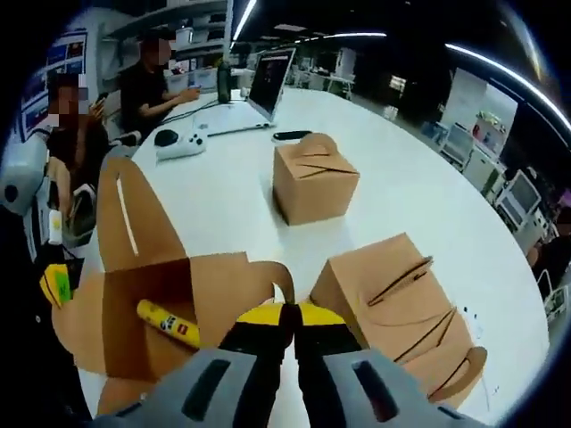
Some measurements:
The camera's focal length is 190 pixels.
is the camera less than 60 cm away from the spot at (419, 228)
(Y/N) Y
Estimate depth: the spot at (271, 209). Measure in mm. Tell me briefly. In this image, the depth of the spot at (271, 209) is roughly 290 mm.
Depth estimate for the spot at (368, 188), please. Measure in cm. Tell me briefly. The spot at (368, 188) has a depth from the camera of 35 cm.
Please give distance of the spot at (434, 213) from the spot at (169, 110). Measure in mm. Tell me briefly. From the spot at (434, 213) to the spot at (169, 110) it is 1340 mm.
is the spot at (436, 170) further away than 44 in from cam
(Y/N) N
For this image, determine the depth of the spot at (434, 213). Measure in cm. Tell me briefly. From the lens, the spot at (434, 213) is about 32 cm away.
